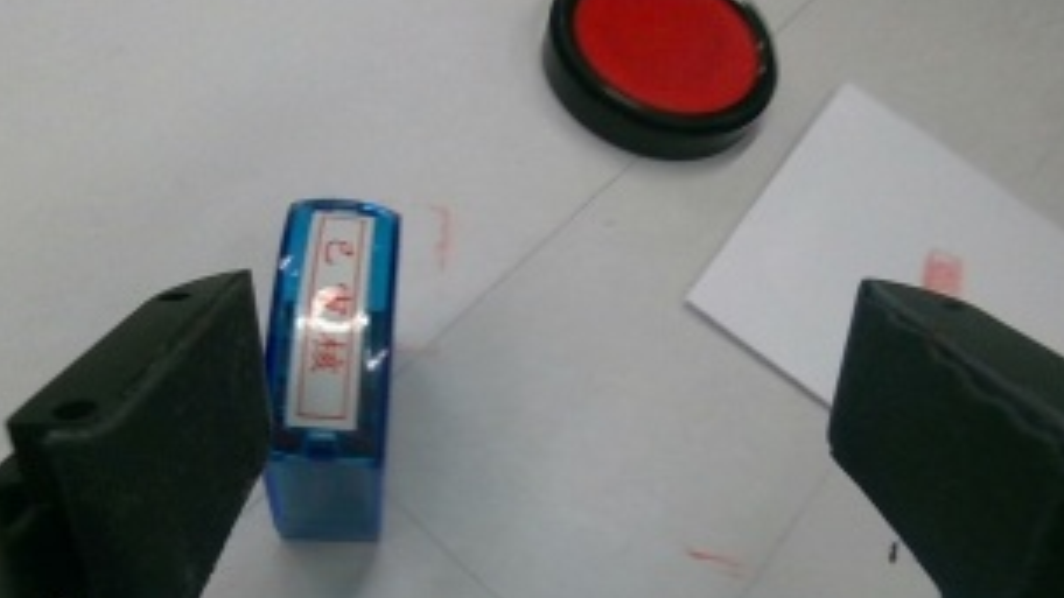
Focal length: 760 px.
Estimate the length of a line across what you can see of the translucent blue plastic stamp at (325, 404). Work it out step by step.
Real span ≈ 6.5 cm
Edges: (316, 535), (340, 200)
Span in pixels = sqrt((340 - 316)^2 + (535 - 200)^2) = 336 px
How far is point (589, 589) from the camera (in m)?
0.164
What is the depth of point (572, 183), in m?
0.206
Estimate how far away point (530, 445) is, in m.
0.174
